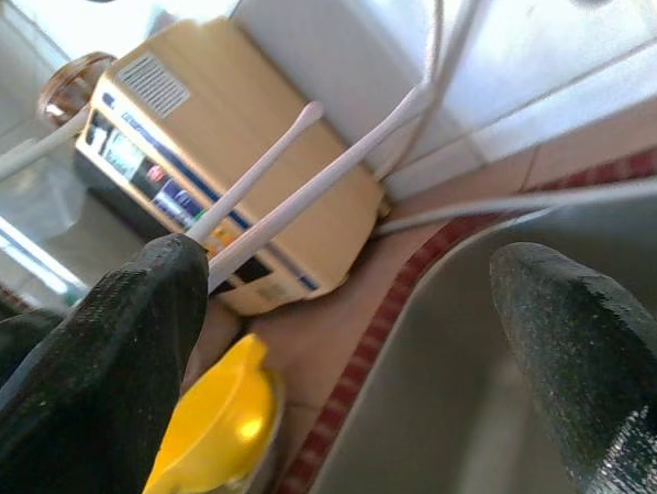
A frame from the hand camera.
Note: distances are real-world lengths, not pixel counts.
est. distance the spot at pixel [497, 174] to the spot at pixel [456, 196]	4.3 centimetres
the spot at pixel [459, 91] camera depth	37.7 centimetres
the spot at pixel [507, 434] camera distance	37.0 centimetres
